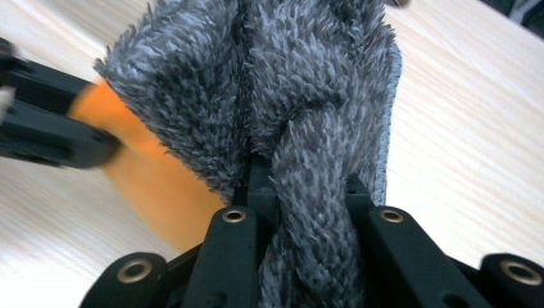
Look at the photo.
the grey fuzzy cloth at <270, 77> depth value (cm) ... 7.4
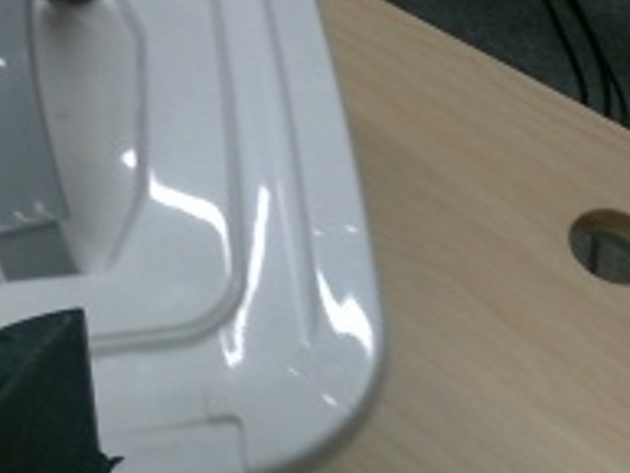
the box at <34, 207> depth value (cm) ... 18.9
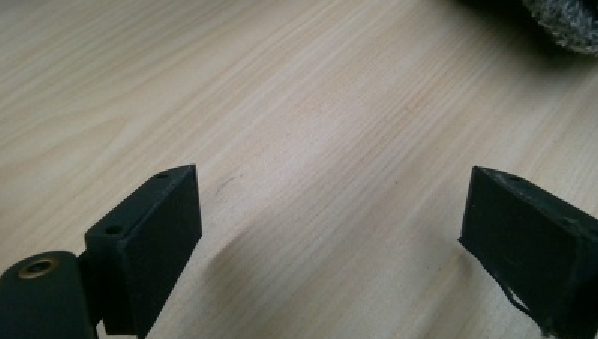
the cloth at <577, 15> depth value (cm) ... 11.9
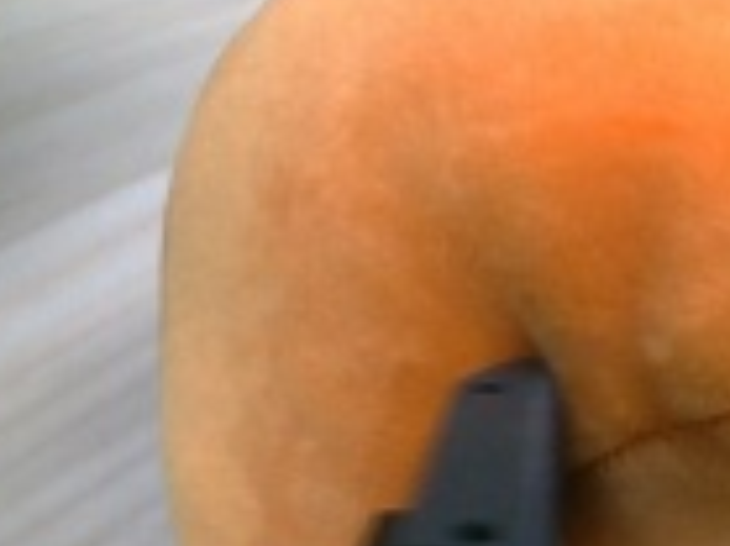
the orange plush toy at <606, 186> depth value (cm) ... 8.8
